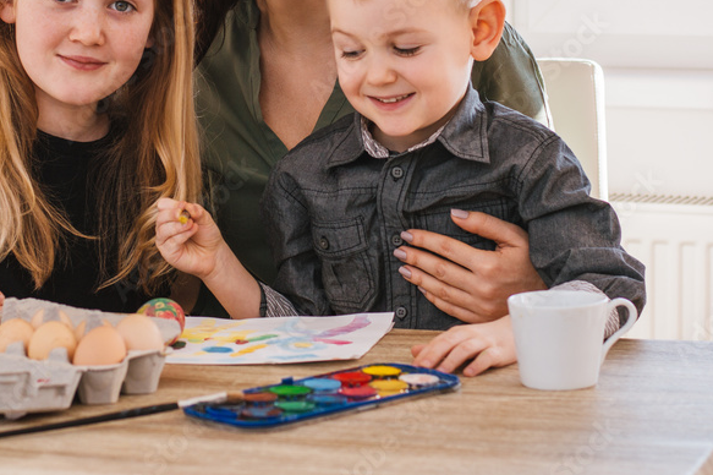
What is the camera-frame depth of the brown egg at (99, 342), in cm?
218.3
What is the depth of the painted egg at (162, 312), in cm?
242.5
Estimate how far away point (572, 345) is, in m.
2.201
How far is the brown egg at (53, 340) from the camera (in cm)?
219.8
